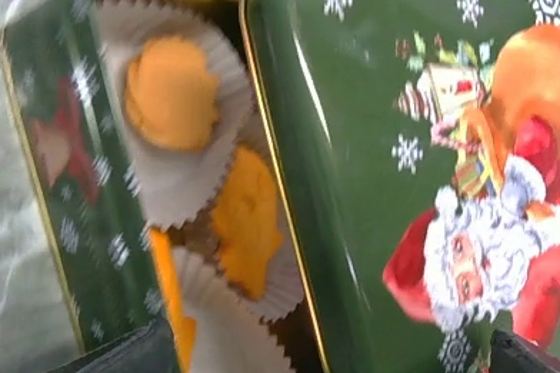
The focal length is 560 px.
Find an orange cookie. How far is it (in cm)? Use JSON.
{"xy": [170, 93], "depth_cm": 20.0}
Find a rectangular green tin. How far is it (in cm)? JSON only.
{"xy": [97, 300], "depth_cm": 17.8}
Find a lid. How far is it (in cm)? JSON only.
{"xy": [485, 175], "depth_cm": 15.2}
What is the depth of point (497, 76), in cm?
15.4
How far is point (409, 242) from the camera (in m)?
0.140
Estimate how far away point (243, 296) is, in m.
0.228
